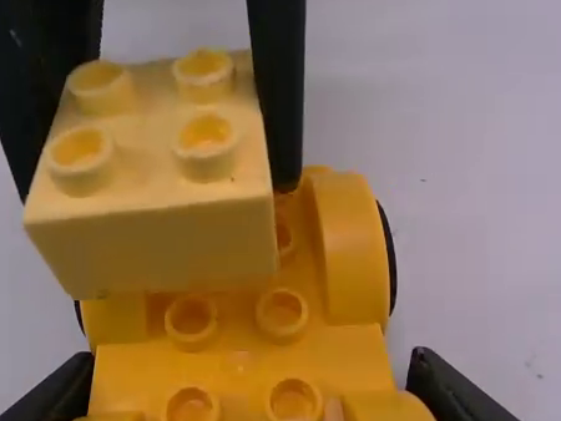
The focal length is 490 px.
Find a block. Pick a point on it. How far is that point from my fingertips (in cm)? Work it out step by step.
Where the fingertips would meet: at (253, 379), depth: about 9.5 cm
Block: at (150, 199), depth: about 6.5 cm
Forward = object depth - fingertip depth = 6.5 - 9.5 = -3.0 cm
Right of the fingertips: about -1.4 cm
Down from the fingertips: about -3.5 cm
Straight-line distance = sqrt(forward^2 + right^2 + down^2) = sqrt((-3.0)^2 + (-1.4)^2 + (-3.5)^2) = 4.8 cm
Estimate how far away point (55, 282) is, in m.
0.123
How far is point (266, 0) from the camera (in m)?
0.069
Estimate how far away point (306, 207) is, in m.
0.102
